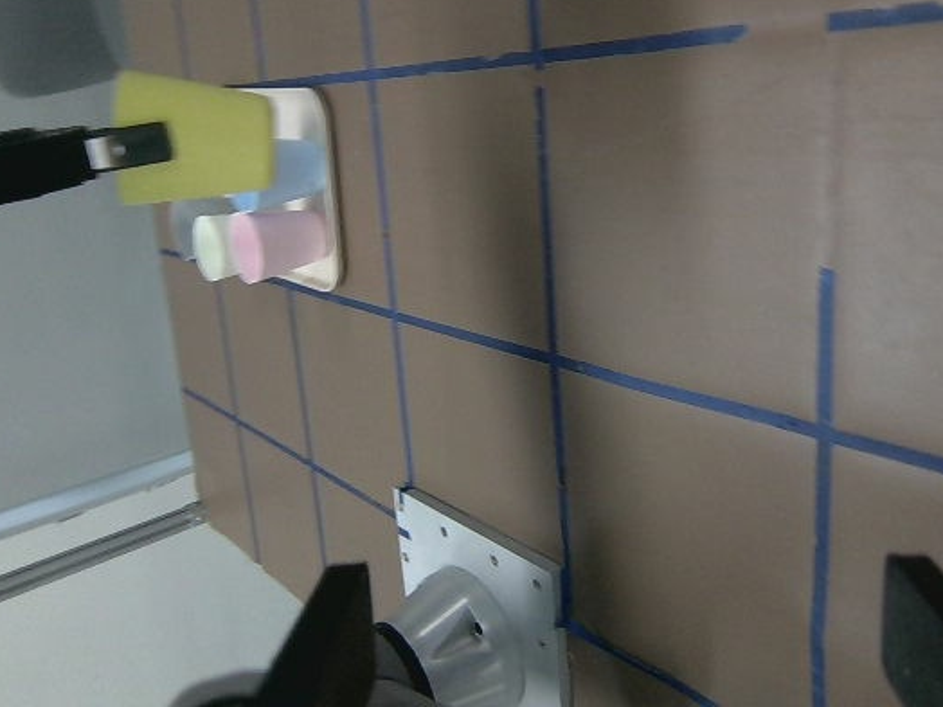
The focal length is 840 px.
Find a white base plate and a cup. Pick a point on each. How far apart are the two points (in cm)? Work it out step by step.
White base plate: at (445, 536), depth ≈ 84.9 cm
Cup: at (274, 243), depth ≈ 86.5 cm
Difference in the image plane ≈ 34.8 cm
Depth difference = 86.5 - 84.9 = 1.6 cm
Straight-line distance = sqrt(difference in the image plane^2 + depth difference^2) = sqrt(34.8^2 + 1.6^2) = 34.8 cm
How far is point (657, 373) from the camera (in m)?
0.596
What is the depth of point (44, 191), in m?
0.370
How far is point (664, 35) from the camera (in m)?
0.531
